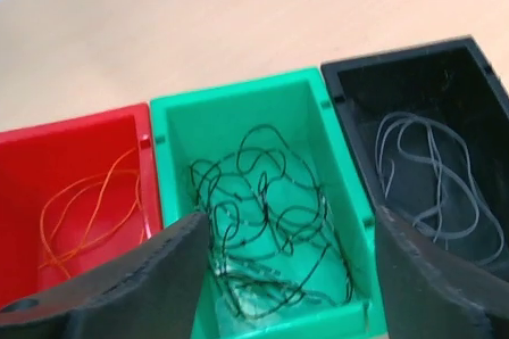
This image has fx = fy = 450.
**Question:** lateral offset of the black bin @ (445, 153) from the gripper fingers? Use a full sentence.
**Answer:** The left-right offset of the black bin with respect to the end effector is 4.8 in to the right.

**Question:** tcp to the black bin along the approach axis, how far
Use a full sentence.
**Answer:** The forward distance from the fingertips along the approach axis to the black bin is 6.4 in.

